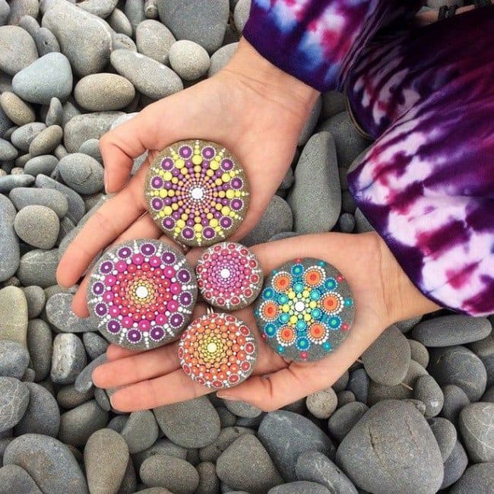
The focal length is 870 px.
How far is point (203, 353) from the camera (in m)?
0.498
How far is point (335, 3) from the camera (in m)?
0.488
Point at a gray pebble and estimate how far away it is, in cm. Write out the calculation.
Location: (316, 187)
Edge pixels: (311, 232), (321, 132)
Size in pixels = √((321 - 311)² + (232 - 132)²) = 100 px
True size ≈ 7.0 cm
Depth = focal length × true size / size in pixels = 870 × 7.0 / 100 = 60.9 cm
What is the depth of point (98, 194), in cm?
62.8
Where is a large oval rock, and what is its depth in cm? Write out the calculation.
Location: (396, 458)
Edge pixels: (346, 435), (442, 470)
Size in pixels = √((442 - 346)² + (470 - 435)²) = 102 px
True size ≈ 6.1 cm
Depth = focal length × true size / size in pixels = 870 × 6.1 / 102 = 52.0 cm
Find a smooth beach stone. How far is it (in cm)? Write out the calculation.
Location: (142, 294)
Edge pixels: (108, 340), (175, 249)
Size in pixels = √((175 - 108)² + (340 - 249)²) = 113 px
True size ≈ 6.6 cm
Depth = focal length × true size / size in pixels = 870 × 6.6 / 113 = 50.8 cm
